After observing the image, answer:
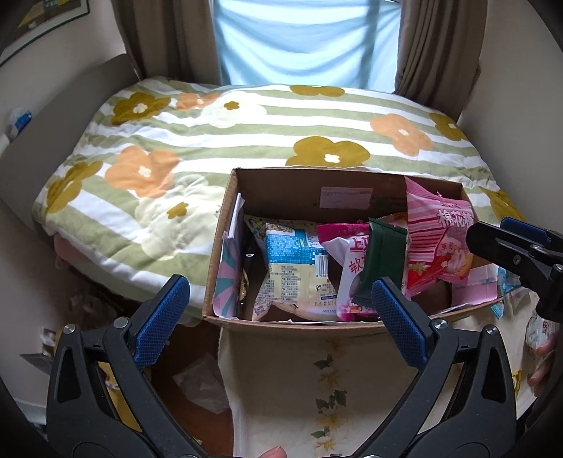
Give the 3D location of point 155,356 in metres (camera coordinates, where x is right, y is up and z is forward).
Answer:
(-0.052, -0.058, 0.063)

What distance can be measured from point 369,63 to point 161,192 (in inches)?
54.09

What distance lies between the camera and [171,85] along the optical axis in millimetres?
938

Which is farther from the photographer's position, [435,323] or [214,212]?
[214,212]

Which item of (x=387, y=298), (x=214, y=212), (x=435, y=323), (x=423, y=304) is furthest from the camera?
(x=214, y=212)

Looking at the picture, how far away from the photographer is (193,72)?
1068 mm

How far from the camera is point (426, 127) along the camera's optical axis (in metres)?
0.816

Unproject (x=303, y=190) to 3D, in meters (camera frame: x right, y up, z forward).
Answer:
(0.025, 0.030, 0.256)

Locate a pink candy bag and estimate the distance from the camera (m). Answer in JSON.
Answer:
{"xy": [348, 278], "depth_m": 0.202}

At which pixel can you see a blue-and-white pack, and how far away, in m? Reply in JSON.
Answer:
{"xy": [295, 267], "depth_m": 0.215}

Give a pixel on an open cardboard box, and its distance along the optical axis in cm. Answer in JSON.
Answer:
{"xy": [225, 225], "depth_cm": 20.3}

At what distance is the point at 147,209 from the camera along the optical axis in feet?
1.732

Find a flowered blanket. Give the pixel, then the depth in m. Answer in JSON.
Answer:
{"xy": [246, 140], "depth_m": 0.722}

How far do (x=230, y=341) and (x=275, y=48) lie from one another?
142.1 cm

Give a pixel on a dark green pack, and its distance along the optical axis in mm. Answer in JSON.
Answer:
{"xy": [383, 257], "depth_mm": 203}

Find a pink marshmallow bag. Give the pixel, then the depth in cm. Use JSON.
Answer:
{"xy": [436, 240], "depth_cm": 18.0}

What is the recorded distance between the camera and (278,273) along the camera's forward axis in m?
0.211

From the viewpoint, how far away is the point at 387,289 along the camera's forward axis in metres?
0.093

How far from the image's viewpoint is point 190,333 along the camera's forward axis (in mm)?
836

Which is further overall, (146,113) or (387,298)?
(146,113)

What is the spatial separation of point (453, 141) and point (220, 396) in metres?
1.593

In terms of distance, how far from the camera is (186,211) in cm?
53.0

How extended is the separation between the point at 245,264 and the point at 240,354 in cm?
11.1
